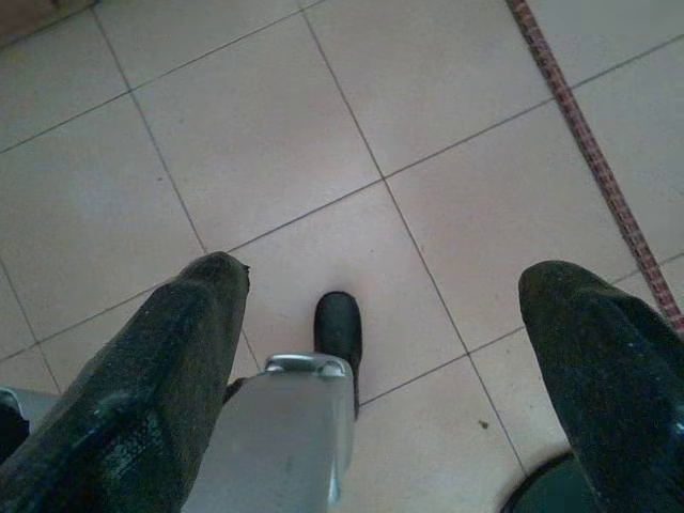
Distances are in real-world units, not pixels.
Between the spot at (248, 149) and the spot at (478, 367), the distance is 0.482 meters.
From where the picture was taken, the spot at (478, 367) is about 0.649 meters away.
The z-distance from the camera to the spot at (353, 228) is 0.654 meters.
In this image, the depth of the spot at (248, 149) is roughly 0.656 meters.
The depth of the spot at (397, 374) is 0.651 meters.
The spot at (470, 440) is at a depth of 0.647 meters.
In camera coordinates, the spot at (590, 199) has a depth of 0.649 meters.
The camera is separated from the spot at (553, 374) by 0.086 meters.
